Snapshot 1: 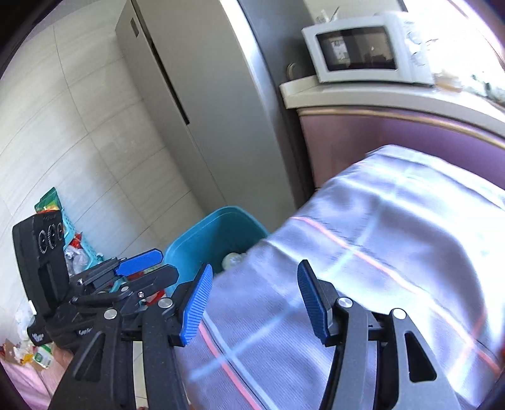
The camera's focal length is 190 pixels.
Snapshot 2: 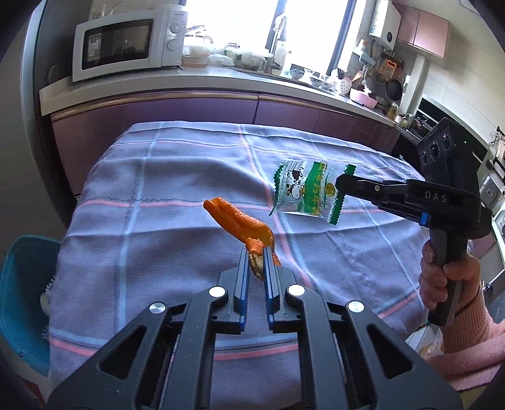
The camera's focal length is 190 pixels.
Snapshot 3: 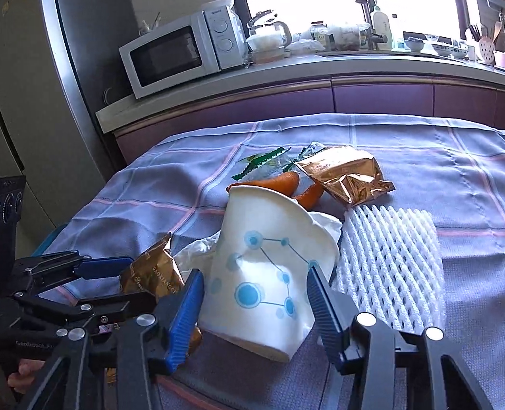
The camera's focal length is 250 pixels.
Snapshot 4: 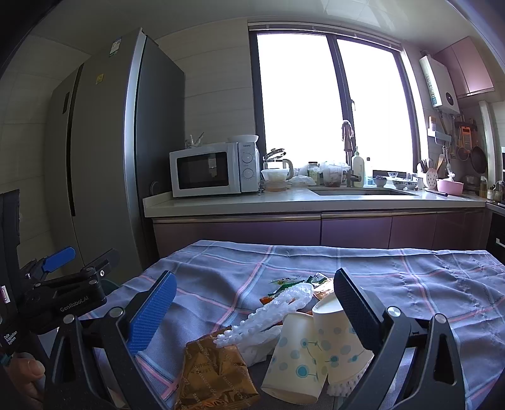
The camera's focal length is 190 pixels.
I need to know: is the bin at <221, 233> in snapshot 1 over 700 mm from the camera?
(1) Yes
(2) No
2
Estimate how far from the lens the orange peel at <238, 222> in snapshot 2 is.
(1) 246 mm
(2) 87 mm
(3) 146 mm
3
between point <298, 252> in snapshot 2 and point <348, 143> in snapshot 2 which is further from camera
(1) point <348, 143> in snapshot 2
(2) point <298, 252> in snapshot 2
1
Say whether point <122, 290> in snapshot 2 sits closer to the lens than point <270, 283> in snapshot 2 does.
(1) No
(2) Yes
1
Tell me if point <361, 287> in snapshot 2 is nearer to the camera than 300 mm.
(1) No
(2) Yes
2
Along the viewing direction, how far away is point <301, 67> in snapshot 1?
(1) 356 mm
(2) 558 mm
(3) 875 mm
2
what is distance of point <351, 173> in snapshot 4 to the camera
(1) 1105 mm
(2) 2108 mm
1
